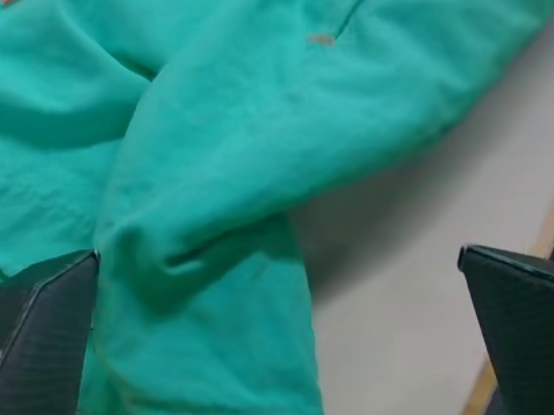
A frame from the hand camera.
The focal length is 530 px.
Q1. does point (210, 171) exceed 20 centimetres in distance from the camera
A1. No.

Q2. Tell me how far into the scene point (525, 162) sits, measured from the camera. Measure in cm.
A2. 18.0 centimetres.

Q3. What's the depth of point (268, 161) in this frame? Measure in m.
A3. 0.113 metres.

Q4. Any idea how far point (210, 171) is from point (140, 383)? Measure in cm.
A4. 4.5 centimetres.

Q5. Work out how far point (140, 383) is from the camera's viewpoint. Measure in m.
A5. 0.100 metres.

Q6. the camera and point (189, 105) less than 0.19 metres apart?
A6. Yes.

